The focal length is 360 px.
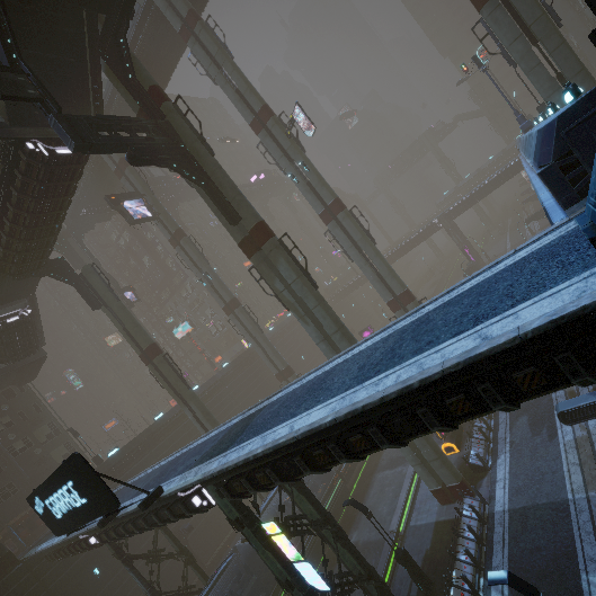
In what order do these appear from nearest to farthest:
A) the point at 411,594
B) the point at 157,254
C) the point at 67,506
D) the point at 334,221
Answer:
1. the point at 67,506
2. the point at 411,594
3. the point at 334,221
4. the point at 157,254

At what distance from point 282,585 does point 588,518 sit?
12.8 metres

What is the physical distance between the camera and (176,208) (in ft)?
205

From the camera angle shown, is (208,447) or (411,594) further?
(411,594)

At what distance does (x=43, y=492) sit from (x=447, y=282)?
7483 cm

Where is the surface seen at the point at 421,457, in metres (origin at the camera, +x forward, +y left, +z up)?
(20.07, -7.16, -9.23)

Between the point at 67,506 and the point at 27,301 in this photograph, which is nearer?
the point at 67,506

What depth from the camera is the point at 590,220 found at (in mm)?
3222

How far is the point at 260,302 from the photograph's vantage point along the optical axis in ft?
252

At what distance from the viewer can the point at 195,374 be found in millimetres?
77887

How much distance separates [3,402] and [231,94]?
39652 mm

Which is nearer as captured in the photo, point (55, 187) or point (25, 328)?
point (55, 187)

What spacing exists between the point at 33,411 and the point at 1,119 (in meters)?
36.6

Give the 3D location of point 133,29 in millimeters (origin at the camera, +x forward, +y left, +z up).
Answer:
(33623, 14446, 23638)

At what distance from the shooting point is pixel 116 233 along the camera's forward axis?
73597 millimetres

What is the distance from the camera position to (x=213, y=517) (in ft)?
123

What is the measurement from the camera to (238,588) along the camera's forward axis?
21.2m

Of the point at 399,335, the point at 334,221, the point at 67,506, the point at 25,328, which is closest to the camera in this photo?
the point at 399,335

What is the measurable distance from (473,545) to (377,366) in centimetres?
1444

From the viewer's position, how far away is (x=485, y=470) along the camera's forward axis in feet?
66.3

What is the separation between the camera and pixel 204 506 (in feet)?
46.1

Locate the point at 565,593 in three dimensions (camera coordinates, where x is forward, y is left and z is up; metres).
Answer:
(12.38, -9.83, -10.87)

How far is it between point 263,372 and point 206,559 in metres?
23.1
